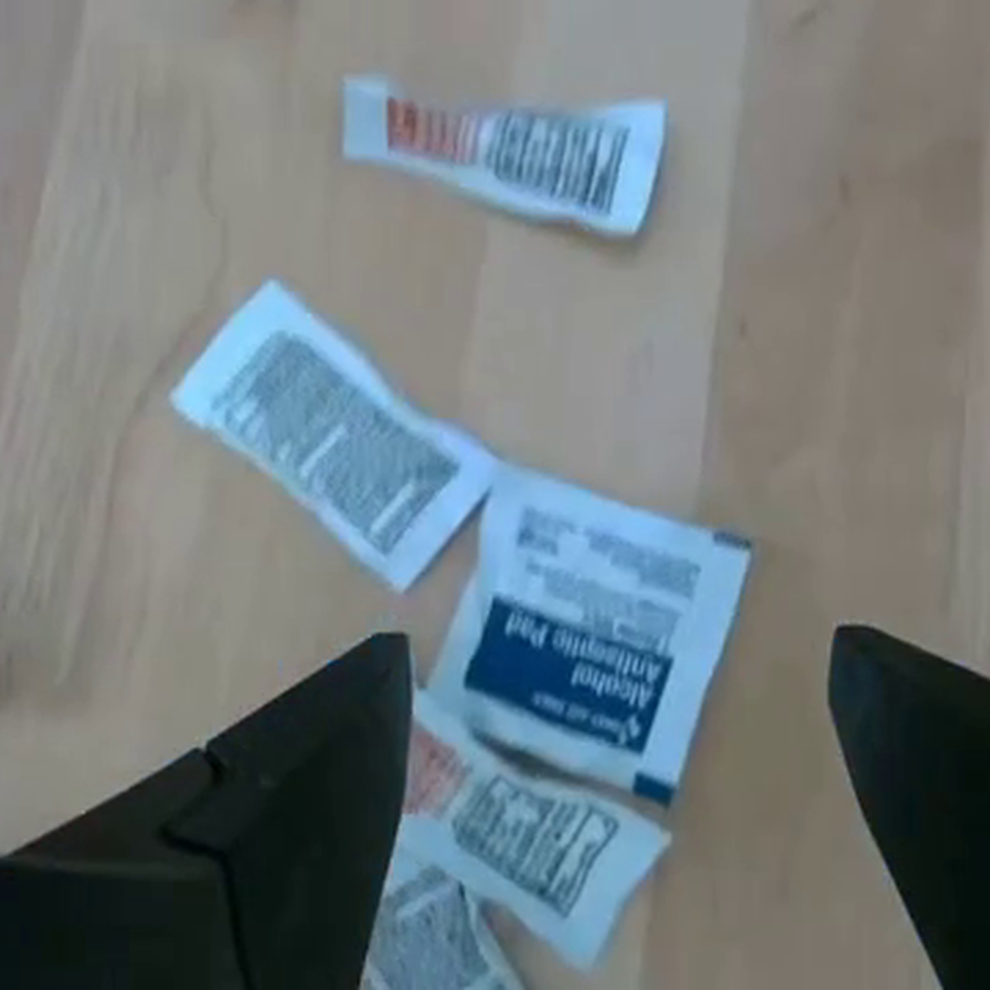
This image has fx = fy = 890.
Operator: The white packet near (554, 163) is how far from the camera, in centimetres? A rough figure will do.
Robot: 17 cm
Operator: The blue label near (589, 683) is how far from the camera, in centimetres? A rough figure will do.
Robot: 16 cm
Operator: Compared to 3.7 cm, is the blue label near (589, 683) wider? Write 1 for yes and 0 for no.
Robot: 0
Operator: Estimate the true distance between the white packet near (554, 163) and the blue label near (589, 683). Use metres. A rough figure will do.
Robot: 0.10 m
